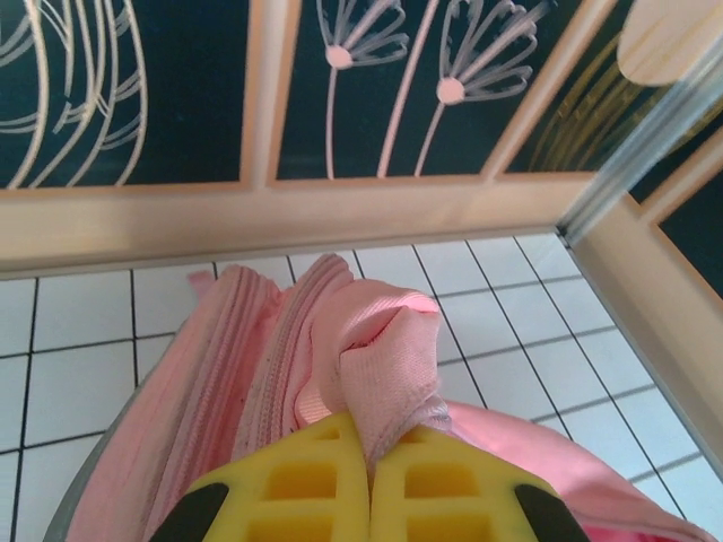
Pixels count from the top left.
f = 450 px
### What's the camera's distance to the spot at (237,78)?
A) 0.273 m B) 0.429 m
B)

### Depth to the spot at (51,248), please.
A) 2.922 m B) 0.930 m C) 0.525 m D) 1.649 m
C)

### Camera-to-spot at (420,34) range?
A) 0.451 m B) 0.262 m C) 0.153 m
A)

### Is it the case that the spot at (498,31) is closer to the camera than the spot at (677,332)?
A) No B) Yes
B)

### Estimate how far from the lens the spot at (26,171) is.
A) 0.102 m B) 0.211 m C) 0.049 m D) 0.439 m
D)

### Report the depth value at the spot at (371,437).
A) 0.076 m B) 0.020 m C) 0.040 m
A)

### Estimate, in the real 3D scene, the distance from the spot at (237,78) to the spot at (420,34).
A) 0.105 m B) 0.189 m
B)

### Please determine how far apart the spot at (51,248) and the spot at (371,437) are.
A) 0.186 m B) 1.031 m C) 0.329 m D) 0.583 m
D)

